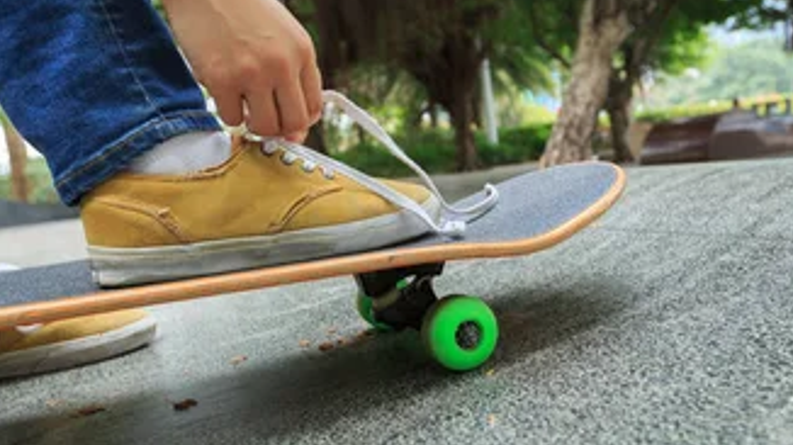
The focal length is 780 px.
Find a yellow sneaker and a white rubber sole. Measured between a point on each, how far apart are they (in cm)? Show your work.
Yellow sneaker: at (244, 217), depth ~ 56.5 cm
White rubber sole: at (254, 251), depth ~ 57.0 cm
Offset across the image ~ 2.5 cm
Depth offset = 57.0 - 56.5 = 0.5 cm
Straight-line distance = sqrt(offset across the image**2 + depth offset**2) = sqrt(2.5**2 + 0.5**2) = 2.5 cm
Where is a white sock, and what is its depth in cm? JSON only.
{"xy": [186, 154], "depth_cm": 56.0}
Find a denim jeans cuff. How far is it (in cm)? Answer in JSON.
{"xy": [127, 151], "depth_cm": 54.9}
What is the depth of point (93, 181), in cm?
55.0
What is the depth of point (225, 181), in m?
0.560
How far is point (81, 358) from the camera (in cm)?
79.1
